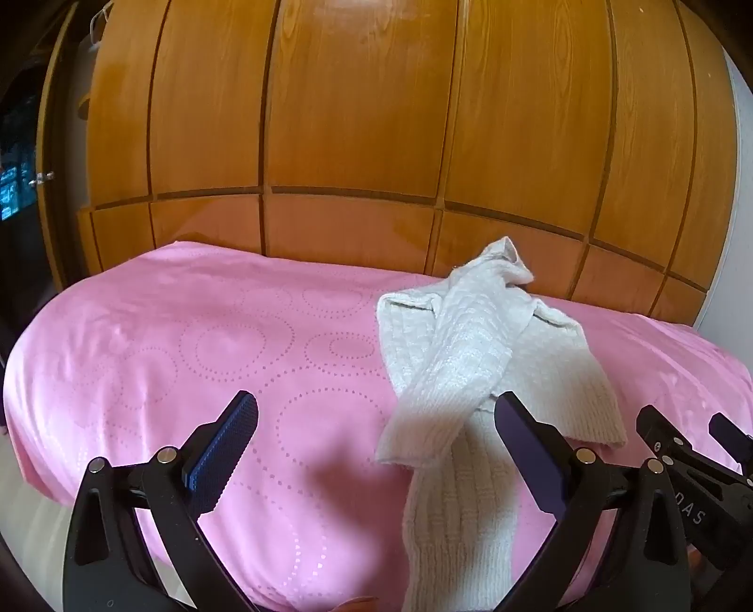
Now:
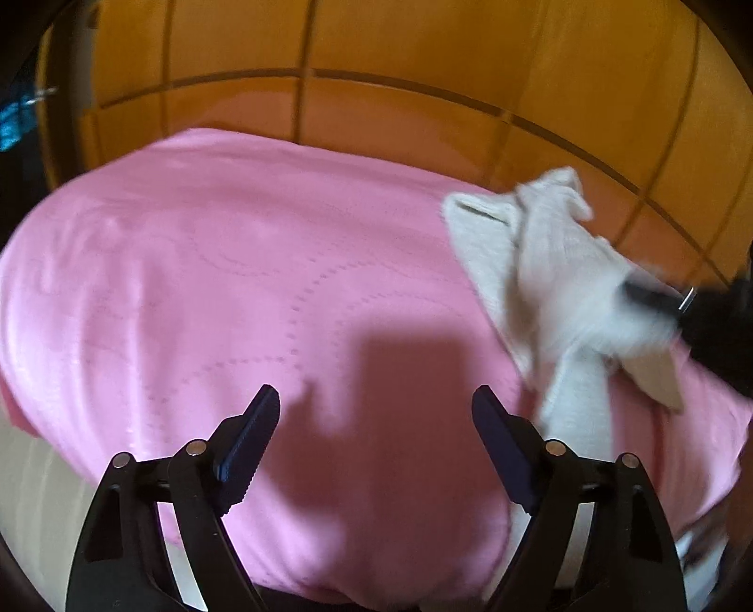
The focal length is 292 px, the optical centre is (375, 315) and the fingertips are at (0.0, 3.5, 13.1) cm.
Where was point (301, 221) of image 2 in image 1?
[259, 336]
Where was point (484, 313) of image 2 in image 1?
[395, 397]
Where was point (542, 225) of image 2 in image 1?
[449, 313]
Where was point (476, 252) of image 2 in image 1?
[395, 346]
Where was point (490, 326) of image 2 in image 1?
[394, 408]
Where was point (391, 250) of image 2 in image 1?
[324, 354]
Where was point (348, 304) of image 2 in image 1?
[289, 399]
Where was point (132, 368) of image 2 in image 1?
[143, 442]
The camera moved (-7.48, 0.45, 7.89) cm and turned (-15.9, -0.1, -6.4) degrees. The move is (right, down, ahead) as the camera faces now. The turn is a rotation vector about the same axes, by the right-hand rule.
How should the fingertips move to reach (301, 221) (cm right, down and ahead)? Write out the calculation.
Match in image 1: (259, 336)
Lens distortion: too large to triangulate
Depth by eye ≈ 28.2 cm
Right of the camera ≈ -7.6 cm
Down from the camera ≈ -9.6 cm
Offset = (right, down, depth) - fingertips = (-7.6, -9.6, 28.2) - (0.0, 3.5, 13.1) = (-7.6, -13.1, 15.1) cm
Between the fingers? no
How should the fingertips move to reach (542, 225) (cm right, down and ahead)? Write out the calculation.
Match in image 1: (449, 313)
Lens distortion: too large to triangulate
Depth by eye ≈ 27.3 cm
Right of the camera ≈ 18.4 cm
Down from the camera ≈ -9.9 cm
Offset = (right, down, depth) - fingertips = (18.4, -9.9, 27.3) - (0.0, 3.5, 13.1) = (18.4, -13.4, 14.2) cm
Between the fingers? no
